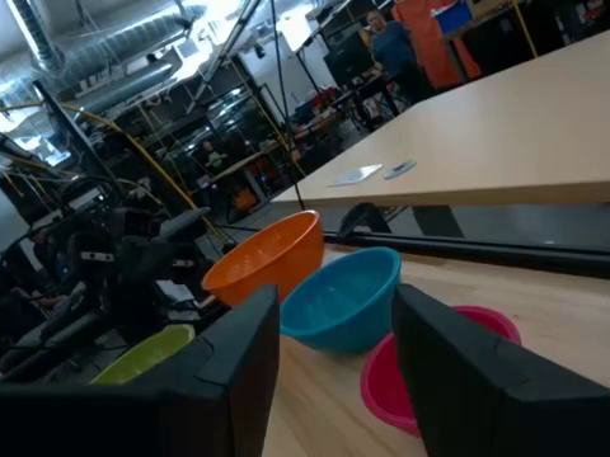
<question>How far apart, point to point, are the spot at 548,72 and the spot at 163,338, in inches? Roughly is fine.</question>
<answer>40 inches</answer>
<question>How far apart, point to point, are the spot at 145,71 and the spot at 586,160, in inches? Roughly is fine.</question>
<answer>214 inches</answer>
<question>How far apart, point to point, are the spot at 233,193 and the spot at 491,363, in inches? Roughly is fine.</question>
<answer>219 inches</answer>
